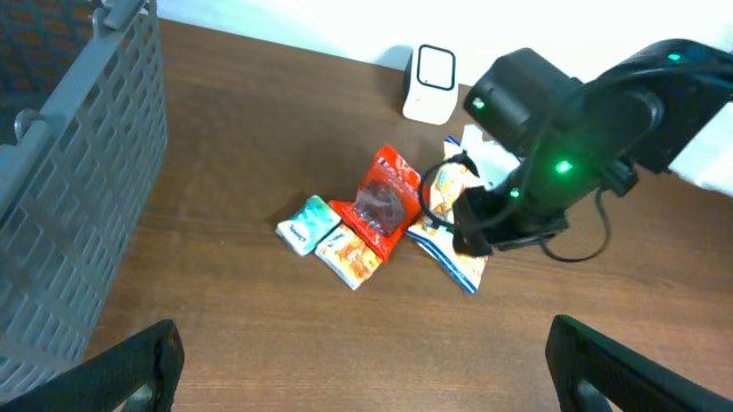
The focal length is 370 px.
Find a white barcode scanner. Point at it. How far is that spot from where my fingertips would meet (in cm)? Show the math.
Where the fingertips would meet: pixel (364, 337), depth ≈ 9.5 cm
White barcode scanner: pixel (431, 87), depth ≈ 64.7 cm
Ahead = object depth - fingertip depth = 64.7 - 9.5 = 55.2 cm
Right of the fingertips ≈ 11.1 cm
Down from the fingertips ≈ -24.1 cm
Distance = √(ahead² + right² + down²) = √(55.2² + 11.1² + (-24.1)²) = 61.2 cm
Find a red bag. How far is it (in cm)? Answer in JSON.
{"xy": [383, 212], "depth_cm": 52.4}
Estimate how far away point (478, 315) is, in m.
0.521
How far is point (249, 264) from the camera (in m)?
0.471
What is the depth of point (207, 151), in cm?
53.9
